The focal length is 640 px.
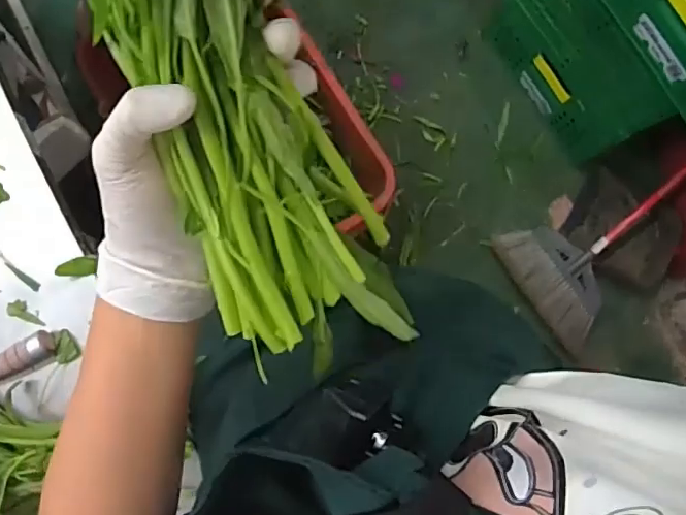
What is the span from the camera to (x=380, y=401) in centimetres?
29.7

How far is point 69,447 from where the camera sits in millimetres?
312

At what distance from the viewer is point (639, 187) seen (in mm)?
1498

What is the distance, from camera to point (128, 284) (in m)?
0.289

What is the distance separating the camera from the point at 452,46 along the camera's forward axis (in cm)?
144.1

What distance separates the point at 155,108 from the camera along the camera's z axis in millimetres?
231

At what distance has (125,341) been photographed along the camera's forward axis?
0.297m

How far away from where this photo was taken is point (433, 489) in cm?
25.3
